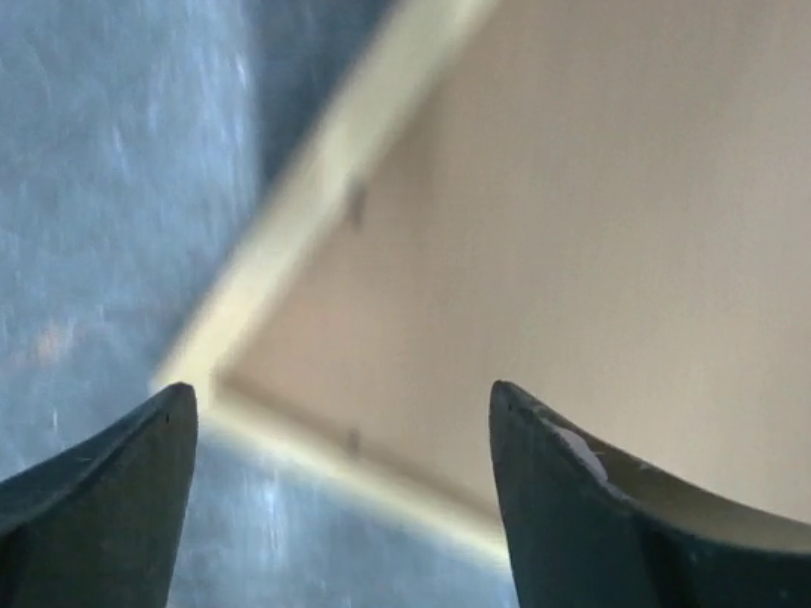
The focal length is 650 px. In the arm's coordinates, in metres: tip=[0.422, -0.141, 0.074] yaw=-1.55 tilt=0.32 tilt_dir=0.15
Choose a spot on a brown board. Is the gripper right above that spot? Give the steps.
Brown board: pixel (666, 193)
Where the gripper would land: (350, 267)
Gap right in the picture ≈ 0.091 m
Gap up in the picture ≈ 0.026 m
Picture right, in the arm's axes = (cos(yaw), sin(yaw)) = (cos(-1.55), sin(-1.55)) = (0.021, -1.000)
Picture up, in the arm's axes = (-sin(yaw), cos(yaw)) = (1.000, 0.021)
Move = gap right × picture right + gap up × picture up = 0.091 × (0.021, -1.000) + 0.026 × (1.000, 0.021) = (0.028, -0.090) m
Goal = tip + move = (0.422, -0.141) + (0.028, -0.090) = (0.450, -0.231) m
Distance to move = √(0.028² + (-0.090)²) = 0.094 m
Lined up (within 0.02 m)? 0.094 ≥ 0.02, so no
